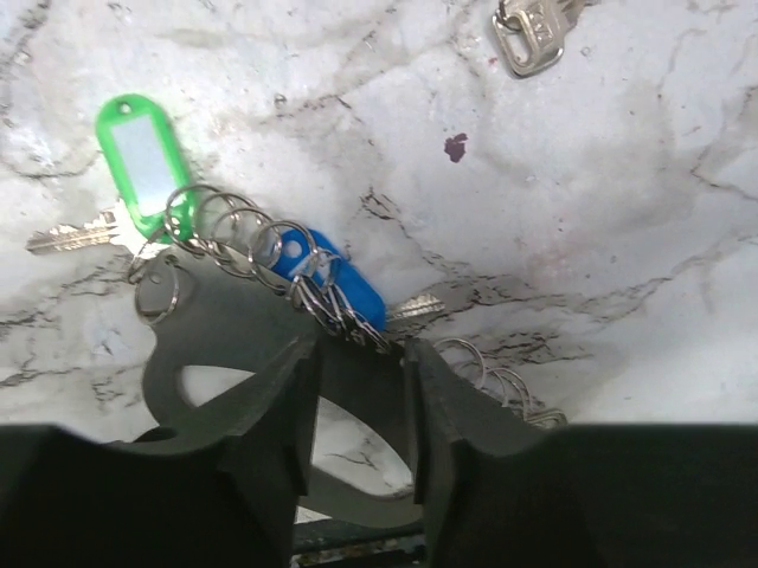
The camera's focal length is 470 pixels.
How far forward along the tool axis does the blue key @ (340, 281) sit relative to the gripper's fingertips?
The blue key @ (340, 281) is 0.025 meters ahead.
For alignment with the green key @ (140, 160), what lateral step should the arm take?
About 0.071 meters left, I think.
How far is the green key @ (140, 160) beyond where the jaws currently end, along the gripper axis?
Roughly 0.046 meters.
